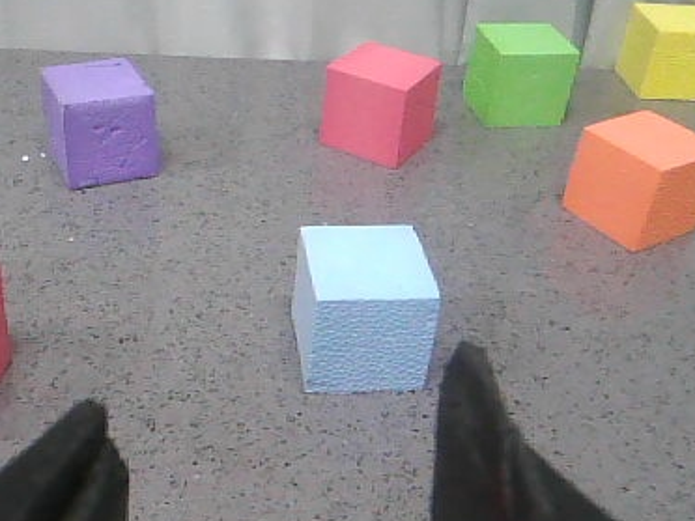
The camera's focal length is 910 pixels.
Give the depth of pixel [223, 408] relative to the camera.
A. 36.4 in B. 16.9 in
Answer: B. 16.9 in
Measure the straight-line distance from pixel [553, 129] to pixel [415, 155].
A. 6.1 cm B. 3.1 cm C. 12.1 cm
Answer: C. 12.1 cm
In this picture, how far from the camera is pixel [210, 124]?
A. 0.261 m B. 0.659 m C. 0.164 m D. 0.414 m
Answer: B. 0.659 m
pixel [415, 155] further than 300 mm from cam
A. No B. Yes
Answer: B. Yes
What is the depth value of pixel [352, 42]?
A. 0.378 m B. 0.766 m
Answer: B. 0.766 m
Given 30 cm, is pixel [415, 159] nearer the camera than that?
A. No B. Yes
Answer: A. No
